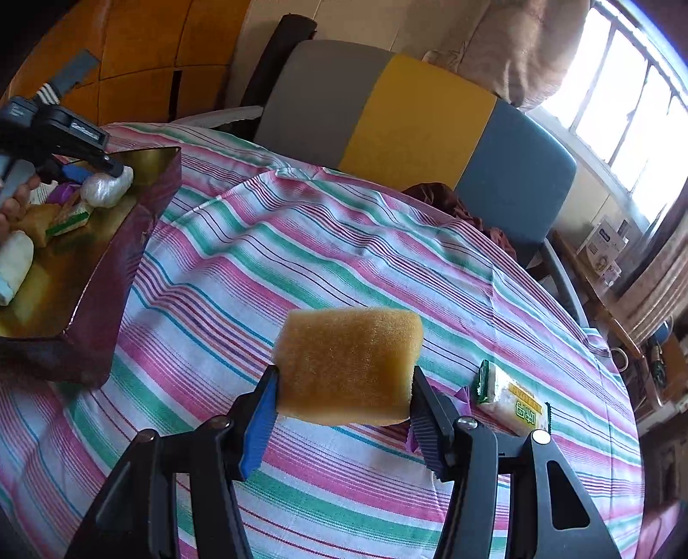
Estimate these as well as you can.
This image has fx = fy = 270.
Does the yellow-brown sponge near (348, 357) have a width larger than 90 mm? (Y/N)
N
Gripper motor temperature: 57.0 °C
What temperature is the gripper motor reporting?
The gripper motor is reporting 57.0 °C.
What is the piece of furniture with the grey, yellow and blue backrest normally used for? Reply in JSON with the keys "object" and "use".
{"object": "chair", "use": "sitting on"}
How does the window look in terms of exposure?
Overexposed and very bright
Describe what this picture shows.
A gripper's two dark fingers are around a tan, rounded block above a striped cloth, with a box of small items on the left and a chair and bright window behind.
